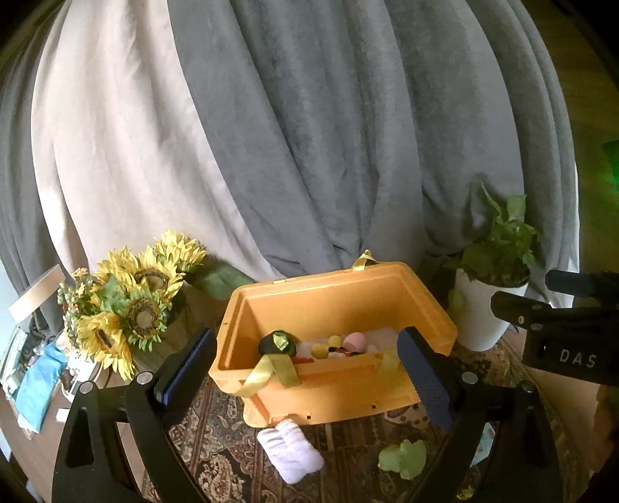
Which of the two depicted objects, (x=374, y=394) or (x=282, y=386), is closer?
(x=282, y=386)

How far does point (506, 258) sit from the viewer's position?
0.916 feet

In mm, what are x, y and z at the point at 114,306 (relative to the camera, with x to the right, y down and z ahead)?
(-232, 52, 213)

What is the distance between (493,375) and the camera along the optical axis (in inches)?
11.00

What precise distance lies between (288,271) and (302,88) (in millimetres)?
360

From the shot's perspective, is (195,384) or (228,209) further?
(228,209)

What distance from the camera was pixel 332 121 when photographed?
31.0cm

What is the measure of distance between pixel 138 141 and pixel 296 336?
453 millimetres

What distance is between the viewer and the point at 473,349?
0.339m

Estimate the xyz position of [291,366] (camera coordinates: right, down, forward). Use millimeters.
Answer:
(-15, 105, 223)

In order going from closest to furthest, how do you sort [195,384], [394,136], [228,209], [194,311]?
[195,384] → [394,136] → [194,311] → [228,209]

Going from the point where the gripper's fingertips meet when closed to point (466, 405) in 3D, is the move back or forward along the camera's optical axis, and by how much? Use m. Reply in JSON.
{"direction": "back", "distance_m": 0.078}

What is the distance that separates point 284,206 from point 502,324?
42.0 centimetres

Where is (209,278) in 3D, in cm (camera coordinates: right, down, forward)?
(-16.3, 2.7, 37.3)

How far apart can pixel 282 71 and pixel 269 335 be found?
418 mm

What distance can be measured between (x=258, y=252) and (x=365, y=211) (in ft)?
0.778

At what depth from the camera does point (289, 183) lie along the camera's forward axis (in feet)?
1.089

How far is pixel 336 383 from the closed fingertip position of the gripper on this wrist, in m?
0.164

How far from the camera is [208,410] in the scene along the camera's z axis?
32.3 centimetres

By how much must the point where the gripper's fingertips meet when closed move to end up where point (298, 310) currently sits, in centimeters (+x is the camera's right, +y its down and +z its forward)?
(-1.5, 4.7, 27.3)

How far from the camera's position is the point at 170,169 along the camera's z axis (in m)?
0.315

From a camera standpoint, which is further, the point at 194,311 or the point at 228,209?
the point at 228,209

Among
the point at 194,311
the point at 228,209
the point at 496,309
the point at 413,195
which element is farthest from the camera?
the point at 228,209

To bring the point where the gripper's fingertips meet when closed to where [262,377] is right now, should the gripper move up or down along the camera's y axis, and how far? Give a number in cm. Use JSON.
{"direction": "down", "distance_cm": 8.3}

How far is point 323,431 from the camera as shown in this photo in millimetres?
280

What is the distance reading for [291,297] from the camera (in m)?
0.392

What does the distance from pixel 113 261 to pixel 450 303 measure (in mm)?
528
